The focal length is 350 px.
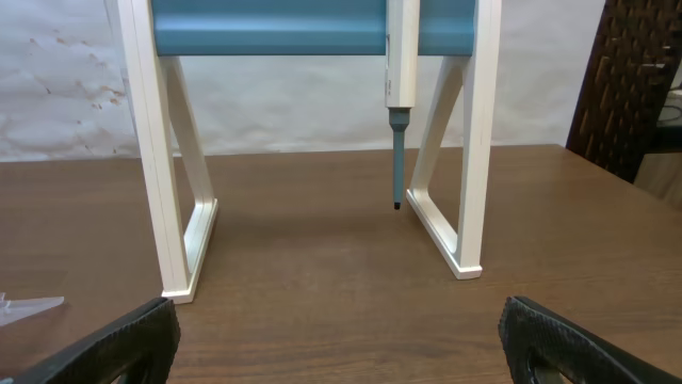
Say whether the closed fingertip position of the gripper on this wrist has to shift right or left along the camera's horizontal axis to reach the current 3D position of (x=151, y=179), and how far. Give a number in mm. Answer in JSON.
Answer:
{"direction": "left", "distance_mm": 154}

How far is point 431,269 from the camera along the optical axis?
370 mm

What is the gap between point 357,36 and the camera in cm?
28.5

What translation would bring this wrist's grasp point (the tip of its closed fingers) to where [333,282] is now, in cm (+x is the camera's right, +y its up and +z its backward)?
(-0.6, -5.8, -25.3)

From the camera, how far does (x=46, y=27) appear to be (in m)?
0.495

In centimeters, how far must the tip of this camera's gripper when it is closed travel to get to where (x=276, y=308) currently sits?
24.1

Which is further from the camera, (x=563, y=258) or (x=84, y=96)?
(x=84, y=96)

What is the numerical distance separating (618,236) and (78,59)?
78.3 cm

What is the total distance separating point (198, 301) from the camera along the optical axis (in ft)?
1.070

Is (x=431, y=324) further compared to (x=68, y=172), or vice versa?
(x=68, y=172)

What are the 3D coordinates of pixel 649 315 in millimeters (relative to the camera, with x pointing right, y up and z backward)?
(287, -112, -320)

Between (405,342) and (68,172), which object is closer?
(405,342)

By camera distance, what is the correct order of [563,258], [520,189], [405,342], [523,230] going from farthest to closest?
[520,189] → [523,230] → [563,258] → [405,342]

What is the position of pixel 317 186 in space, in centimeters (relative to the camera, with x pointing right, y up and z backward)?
(-3.3, 1.2, -52.4)

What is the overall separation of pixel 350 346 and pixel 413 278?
104 millimetres

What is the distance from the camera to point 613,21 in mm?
607

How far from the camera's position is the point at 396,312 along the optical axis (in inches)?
12.64

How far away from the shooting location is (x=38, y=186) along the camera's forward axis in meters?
0.503

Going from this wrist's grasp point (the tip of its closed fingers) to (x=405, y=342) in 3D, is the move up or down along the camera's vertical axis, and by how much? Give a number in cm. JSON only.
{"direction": "down", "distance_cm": 9.4}

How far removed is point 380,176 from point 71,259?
16.15 inches

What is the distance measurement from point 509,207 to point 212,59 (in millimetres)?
496

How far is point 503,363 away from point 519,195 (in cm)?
30.0

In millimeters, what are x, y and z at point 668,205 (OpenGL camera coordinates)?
(470, -16, -495)

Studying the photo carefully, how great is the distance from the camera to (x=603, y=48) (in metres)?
0.626

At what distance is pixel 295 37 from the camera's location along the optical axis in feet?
0.914

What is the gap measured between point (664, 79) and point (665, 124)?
0.105 m

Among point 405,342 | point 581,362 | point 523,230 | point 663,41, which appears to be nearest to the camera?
point 581,362
